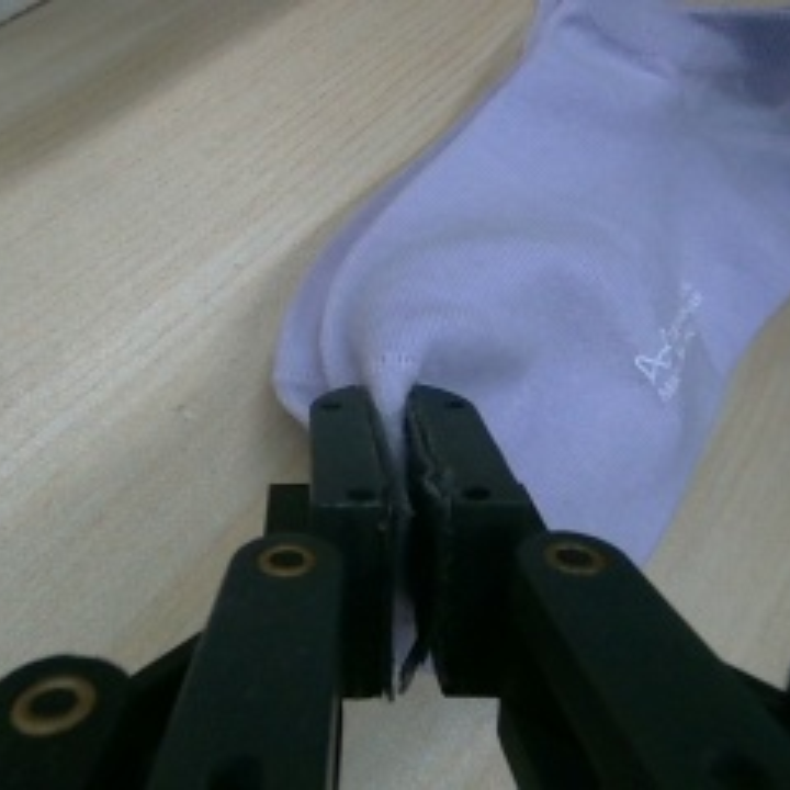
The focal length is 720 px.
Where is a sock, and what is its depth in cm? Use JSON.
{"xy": [557, 278], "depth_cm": 12.8}
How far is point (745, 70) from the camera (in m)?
0.186
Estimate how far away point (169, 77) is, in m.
0.145
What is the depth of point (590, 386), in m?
0.127
